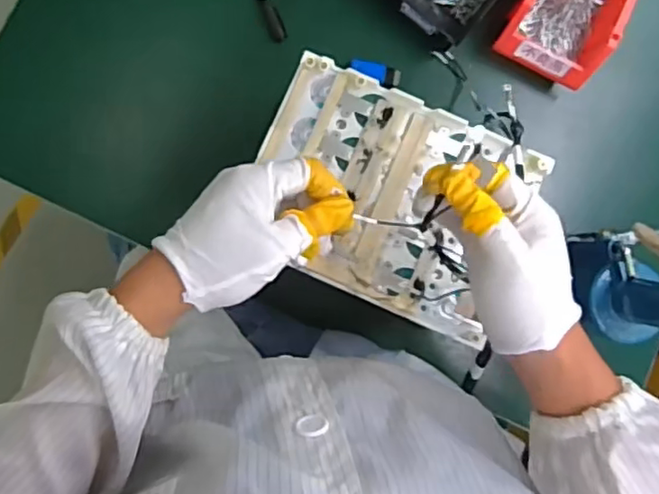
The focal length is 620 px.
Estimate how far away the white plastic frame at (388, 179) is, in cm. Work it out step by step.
Opposite edges: (306, 51), (476, 351)
Physical size ≈ 29.8 cm
Size in pixels = sqrt((476 - 306)^2 + (351 - 51)^2) = 345 px
Depth = focal length * physical size / size in pixels = 620 * 29.8 / 345 = 53.6 cm
